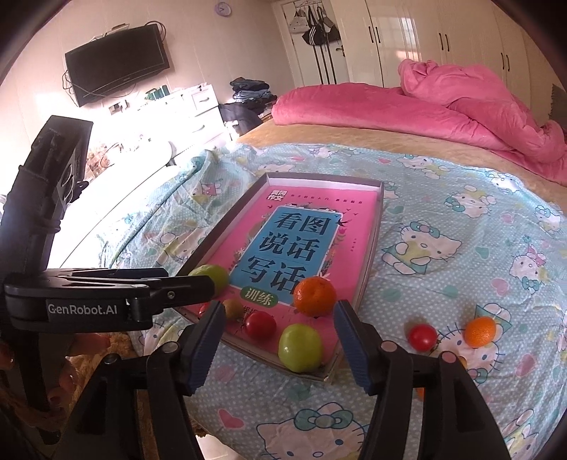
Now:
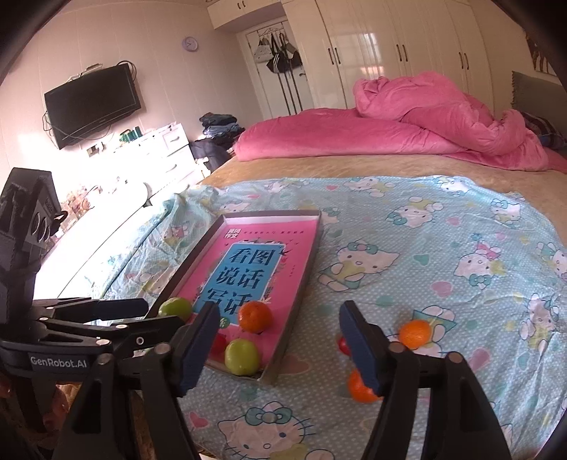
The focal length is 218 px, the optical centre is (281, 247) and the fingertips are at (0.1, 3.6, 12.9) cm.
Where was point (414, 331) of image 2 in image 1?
[483, 328]
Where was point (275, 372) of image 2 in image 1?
[338, 366]
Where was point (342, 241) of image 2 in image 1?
[405, 218]
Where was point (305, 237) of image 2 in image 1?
[365, 209]
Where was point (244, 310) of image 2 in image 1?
[305, 286]
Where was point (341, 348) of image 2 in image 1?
[411, 341]
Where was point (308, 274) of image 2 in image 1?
[373, 251]
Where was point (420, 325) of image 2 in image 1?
[488, 322]
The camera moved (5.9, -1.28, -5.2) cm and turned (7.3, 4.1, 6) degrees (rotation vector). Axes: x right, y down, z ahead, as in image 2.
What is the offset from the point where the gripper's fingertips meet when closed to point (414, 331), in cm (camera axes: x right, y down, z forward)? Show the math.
Match in image 1: (483, 328)
Lens distortion: too large to triangulate
Depth ~ 19.3 cm
Right of the camera ~ 14.5 cm
Down from the camera ~ 9.2 cm
Offset = (right, down, depth) - fingertips = (14.5, 9.2, 19.3) - (0.1, 3.6, 12.9) = (14.4, 5.6, 6.4) cm
Would closing now pinch that exact spot? no
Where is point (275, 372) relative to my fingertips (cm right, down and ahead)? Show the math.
Match in image 1: (338, 366)
Lens distortion: too large to triangulate
Depth ~ 21.7 cm
Right of the camera ~ -0.6 cm
Down from the camera ~ 14.1 cm
Offset = (right, down, depth) - fingertips = (-0.6, 14.1, 21.7) - (0.1, 3.6, 12.9) = (-0.7, 10.5, 8.8) cm
Would closing now pinch that exact spot? no
